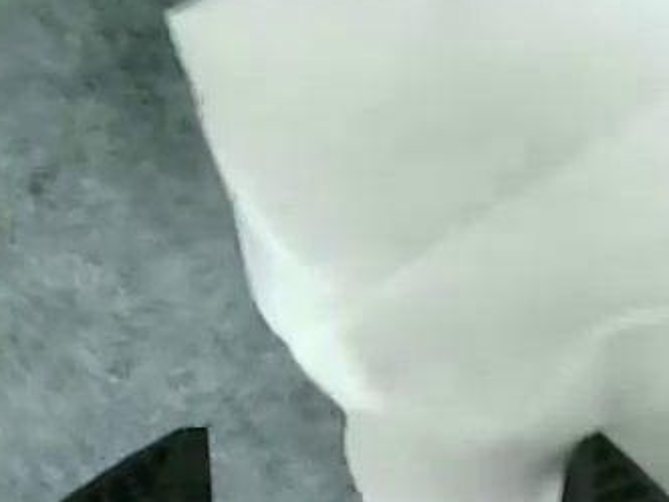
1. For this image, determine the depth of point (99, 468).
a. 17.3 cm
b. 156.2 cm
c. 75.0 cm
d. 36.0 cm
a
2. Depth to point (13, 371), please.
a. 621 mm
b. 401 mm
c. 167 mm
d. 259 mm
c
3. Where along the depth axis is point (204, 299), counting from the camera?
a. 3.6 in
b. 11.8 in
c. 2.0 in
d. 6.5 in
d
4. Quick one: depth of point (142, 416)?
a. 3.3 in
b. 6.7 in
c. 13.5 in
b
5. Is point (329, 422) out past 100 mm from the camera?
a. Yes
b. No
a
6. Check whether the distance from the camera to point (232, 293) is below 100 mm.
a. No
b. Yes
a
